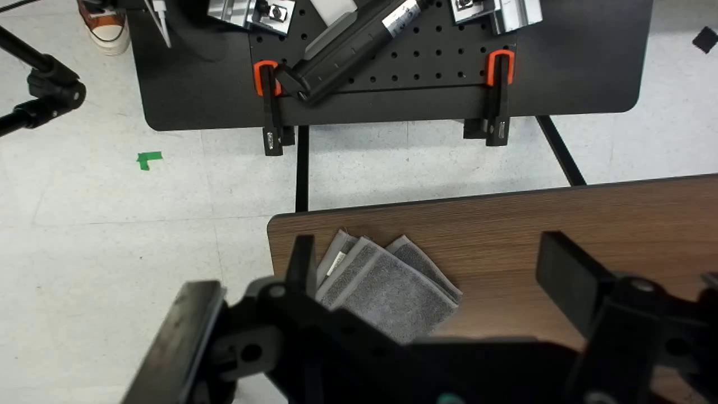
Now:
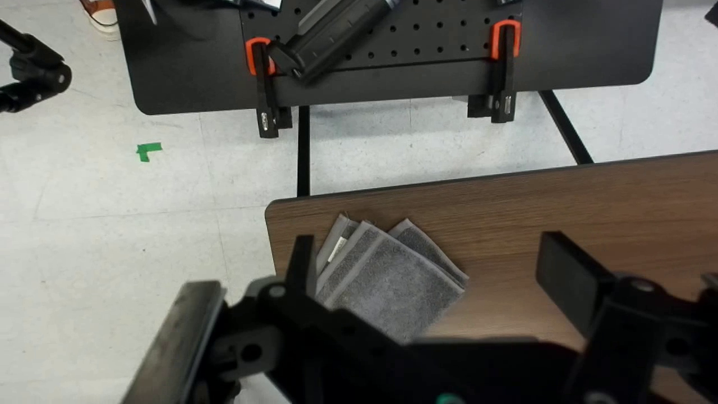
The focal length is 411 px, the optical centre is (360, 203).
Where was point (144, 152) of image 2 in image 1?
[144, 161]
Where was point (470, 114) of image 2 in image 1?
[466, 135]
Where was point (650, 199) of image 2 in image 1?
[636, 220]
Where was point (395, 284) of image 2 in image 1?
[392, 298]
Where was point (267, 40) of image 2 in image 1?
[274, 64]
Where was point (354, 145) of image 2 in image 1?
[352, 158]
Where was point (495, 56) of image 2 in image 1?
[490, 83]
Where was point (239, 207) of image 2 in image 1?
[237, 216]
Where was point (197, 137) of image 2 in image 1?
[198, 147]
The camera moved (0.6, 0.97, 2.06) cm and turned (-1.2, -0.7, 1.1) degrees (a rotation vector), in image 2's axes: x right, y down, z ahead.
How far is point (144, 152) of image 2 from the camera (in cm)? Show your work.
In image 1: (144, 161)
Lens distortion: small
Without the rotation = (144, 161) rotated by (1.2, 0.7, -1.1) degrees = (149, 157)
Parallax in x = 149 - 144 = 5 px, too small to triangulate
Estimated depth: about 125.8 cm
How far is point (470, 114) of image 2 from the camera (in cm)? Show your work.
In image 1: (466, 135)
Lens distortion: small
Without the rotation = (466, 135) rotated by (1.2, 0.7, -1.1) degrees = (470, 124)
Parallax in y = 124 - 114 = 10 px
Pixels from centre = 124 - 203 = -79 px
Depth = (focal length * move down - pixels from centre * move ahead) / parallax = (411 * 0.97 - (-79) * 2.06) / 10 = (398.67 - (-162.74)) / 10 = 561.41 / 10 = 56.1 cm
